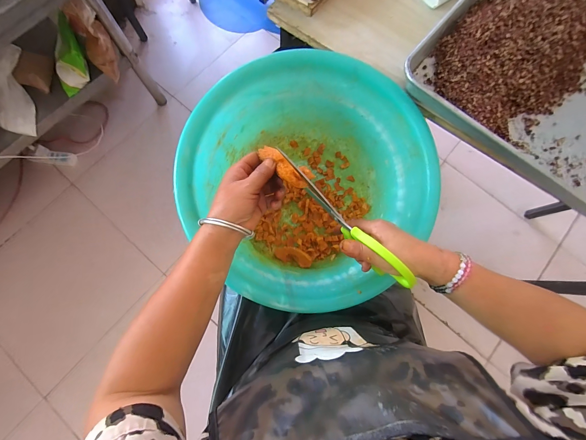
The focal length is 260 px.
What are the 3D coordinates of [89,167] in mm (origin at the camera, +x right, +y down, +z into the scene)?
(-917, -238, 1157)

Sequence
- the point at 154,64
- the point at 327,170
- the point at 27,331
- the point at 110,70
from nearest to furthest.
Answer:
the point at 327,170 → the point at 110,70 → the point at 27,331 → the point at 154,64

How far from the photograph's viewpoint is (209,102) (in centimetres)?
41.4

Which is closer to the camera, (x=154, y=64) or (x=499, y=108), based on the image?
(x=499, y=108)

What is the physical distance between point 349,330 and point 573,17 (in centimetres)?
61.8

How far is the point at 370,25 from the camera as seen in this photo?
1.566ft

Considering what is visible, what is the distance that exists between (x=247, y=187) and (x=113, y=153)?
1186 mm

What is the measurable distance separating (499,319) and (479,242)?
3.639ft

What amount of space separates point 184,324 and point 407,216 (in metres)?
0.39

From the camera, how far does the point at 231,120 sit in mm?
477

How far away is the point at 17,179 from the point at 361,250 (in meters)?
1.53

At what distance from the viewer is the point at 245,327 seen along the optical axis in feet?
1.55

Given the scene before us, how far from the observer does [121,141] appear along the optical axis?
118.4 centimetres

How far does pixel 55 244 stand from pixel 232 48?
1254mm

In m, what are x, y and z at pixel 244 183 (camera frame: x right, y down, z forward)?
(-0.060, -0.046, 0.323)

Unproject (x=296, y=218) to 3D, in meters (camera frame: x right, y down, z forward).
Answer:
(0.007, -0.004, 0.565)

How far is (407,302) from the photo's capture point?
51.5 cm

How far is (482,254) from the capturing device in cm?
120.8

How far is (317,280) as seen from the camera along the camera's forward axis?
477mm

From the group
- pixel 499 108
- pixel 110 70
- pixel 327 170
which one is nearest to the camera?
pixel 499 108

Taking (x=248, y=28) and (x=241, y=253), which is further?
(x=248, y=28)

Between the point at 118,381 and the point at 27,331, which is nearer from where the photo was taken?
the point at 118,381

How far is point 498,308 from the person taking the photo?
0.969 feet
